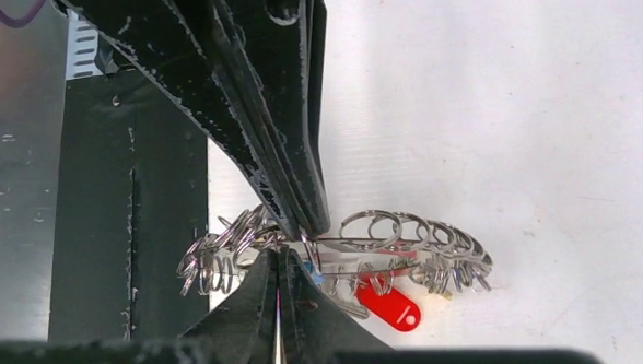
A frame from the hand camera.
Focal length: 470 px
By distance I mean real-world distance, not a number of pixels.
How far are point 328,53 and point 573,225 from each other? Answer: ~0.218 m
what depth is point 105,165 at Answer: ~0.371 m
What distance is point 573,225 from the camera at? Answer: ~0.334 m
